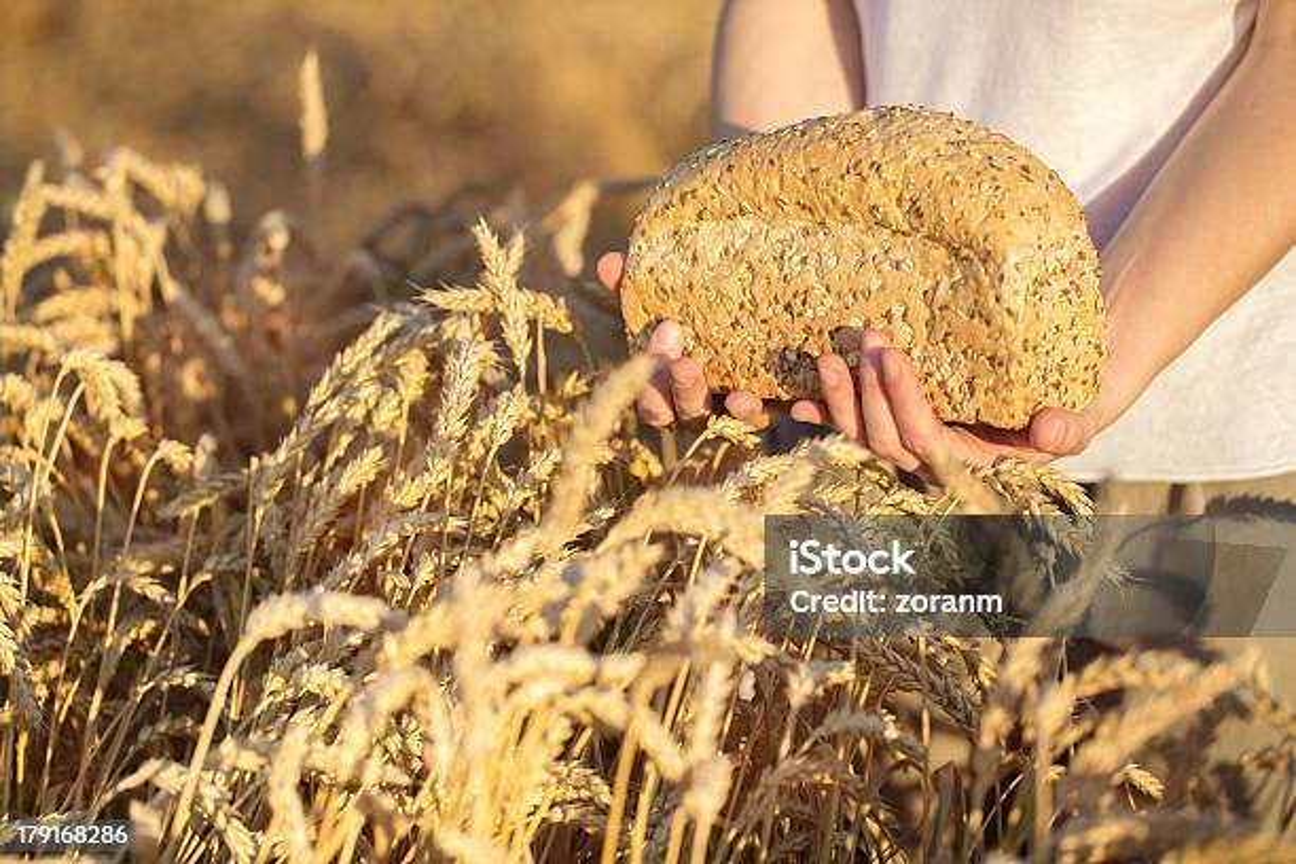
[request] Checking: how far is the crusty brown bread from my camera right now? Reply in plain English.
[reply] Estimated at 109.9 centimetres.
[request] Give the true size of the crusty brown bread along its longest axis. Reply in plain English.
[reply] It comes to about 23.0 centimetres.
